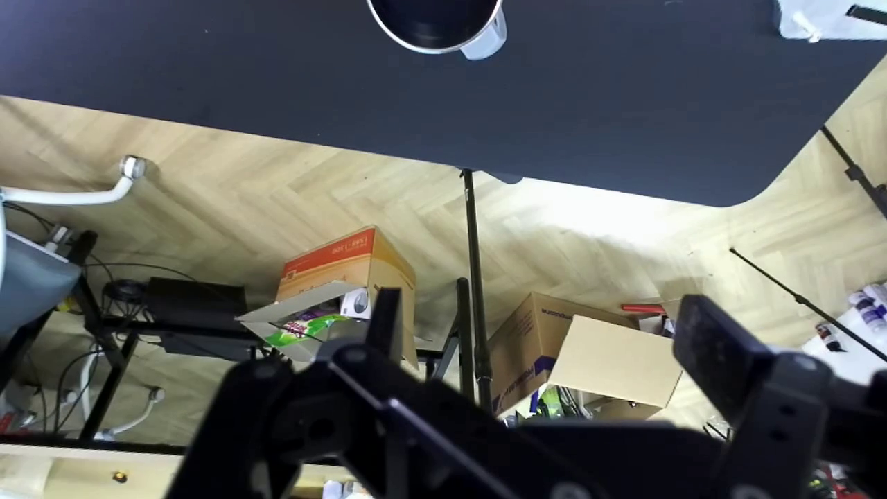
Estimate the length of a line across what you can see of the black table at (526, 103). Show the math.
Real size ≈ 95.7 cm
Edges: (57, 103), (841, 103)
Size in pixels = 841 - 57 = 784 px
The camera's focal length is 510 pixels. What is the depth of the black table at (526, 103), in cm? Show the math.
Depth = focal length · real size / size in pixels = 510 · 95.7 / 784 = 62.3 cm
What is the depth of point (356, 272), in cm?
168.6
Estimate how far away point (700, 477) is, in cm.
8.3
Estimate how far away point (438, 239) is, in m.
1.846
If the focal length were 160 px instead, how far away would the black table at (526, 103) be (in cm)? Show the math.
Depth = focal length · real size / size in pixels = 160 · 95.7 / 784 = 19.5 cm
